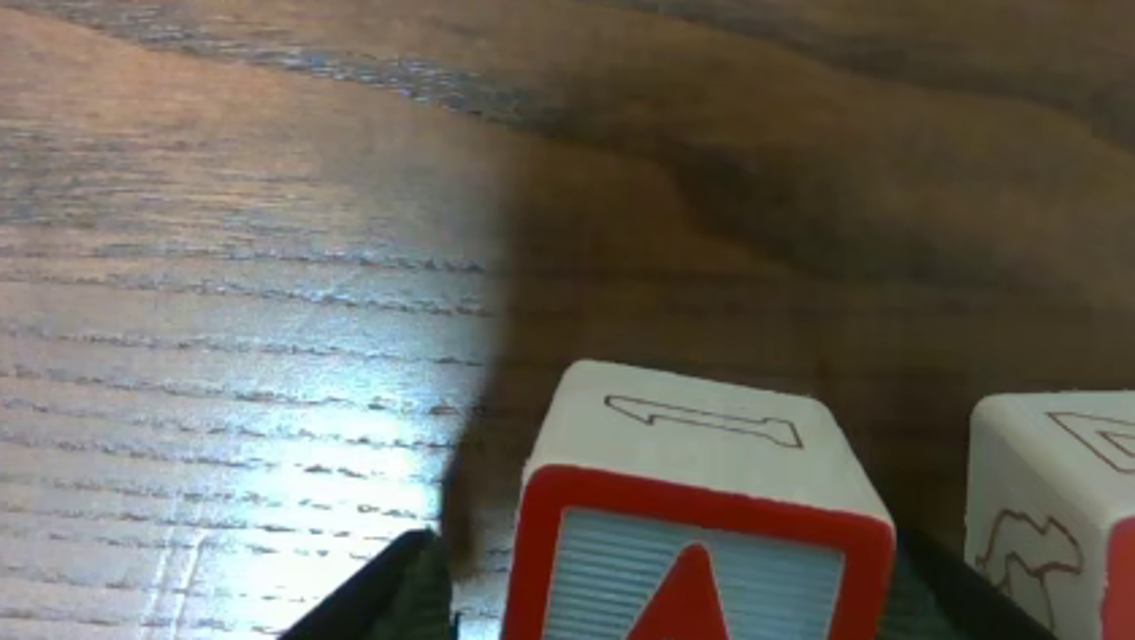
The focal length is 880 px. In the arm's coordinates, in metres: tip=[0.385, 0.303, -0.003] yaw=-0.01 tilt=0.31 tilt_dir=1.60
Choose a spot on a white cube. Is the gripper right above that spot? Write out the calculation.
White cube: pixel (702, 532)
Going straight down, the gripper lands at: (648, 597)
Offset right in the picture ~ 0.005 m
Offset up in the picture ~ 0.017 m
Picture right, in the arm's axes = (cos(yaw), sin(yaw)) = (cos(-0.01), sin(-0.01)) = (1.000, -0.010)
Picture up, in the arm's axes = (-sin(yaw), cos(yaw)) = (0.010, 1.000)
Move = offset right * picture right + offset up * picture up = 0.005 * (1.000, -0.010) + 0.017 * (0.010, 1.000) = (0.005, 0.017) m
Target = tip + move = (0.385, 0.303) + (0.005, 0.017) = (0.390, 0.320) m
Length of the move = sqrt(0.005**2 + 0.017**2) = 0.018 m
Lined up (within 0.02 m)? 0.018 < 0.02, so yes
